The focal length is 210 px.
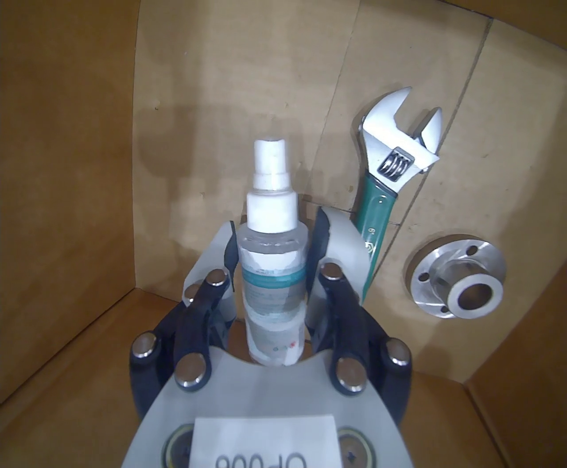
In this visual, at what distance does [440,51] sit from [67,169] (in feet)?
0.615

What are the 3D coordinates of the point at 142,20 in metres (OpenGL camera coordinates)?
(-0.070, 0.109, -0.102)

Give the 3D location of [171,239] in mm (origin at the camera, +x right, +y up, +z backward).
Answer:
(-76, -10, -154)

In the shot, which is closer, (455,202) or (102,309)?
(455,202)

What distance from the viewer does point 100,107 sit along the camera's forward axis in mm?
104

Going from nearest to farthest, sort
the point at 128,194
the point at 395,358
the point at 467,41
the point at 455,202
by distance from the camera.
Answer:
the point at 395,358, the point at 467,41, the point at 455,202, the point at 128,194

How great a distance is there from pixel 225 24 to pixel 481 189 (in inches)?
6.34

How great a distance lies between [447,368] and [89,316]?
267 mm

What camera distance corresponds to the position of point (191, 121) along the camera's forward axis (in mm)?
121

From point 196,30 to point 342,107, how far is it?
85mm

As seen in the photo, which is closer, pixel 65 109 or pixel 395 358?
pixel 395 358

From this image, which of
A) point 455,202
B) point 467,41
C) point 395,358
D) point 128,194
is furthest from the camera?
point 128,194

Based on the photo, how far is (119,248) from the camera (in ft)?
0.482

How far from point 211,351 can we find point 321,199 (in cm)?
9.5

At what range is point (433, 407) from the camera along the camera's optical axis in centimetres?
14.1

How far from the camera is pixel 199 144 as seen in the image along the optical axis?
125 millimetres

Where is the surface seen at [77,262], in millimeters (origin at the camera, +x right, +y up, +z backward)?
(-114, -21, -116)

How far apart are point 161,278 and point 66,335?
0.065 meters

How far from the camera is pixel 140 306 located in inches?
6.28

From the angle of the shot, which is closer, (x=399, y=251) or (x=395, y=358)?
(x=395, y=358)

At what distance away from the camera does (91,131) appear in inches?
4.07

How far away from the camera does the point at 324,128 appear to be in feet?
0.367

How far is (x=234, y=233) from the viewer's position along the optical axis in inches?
4.54
